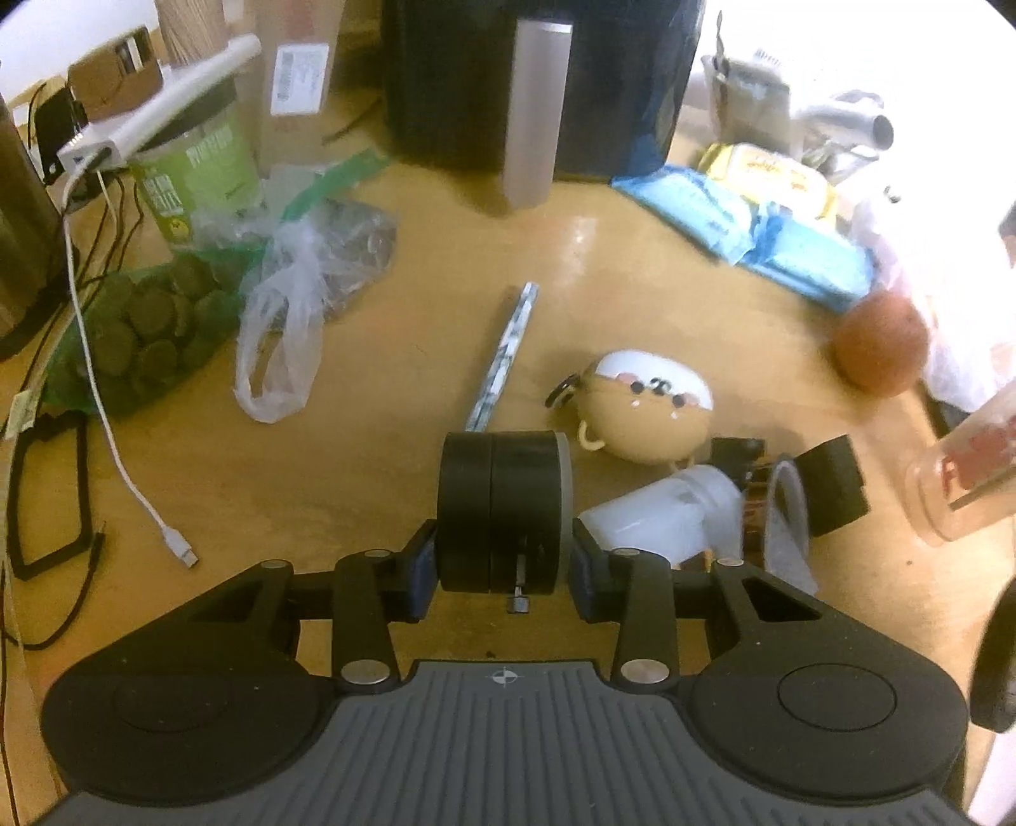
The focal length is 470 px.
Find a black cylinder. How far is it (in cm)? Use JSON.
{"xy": [502, 509], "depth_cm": 11.8}
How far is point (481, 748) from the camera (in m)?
0.047
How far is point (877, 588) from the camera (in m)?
0.216
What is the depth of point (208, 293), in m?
0.241
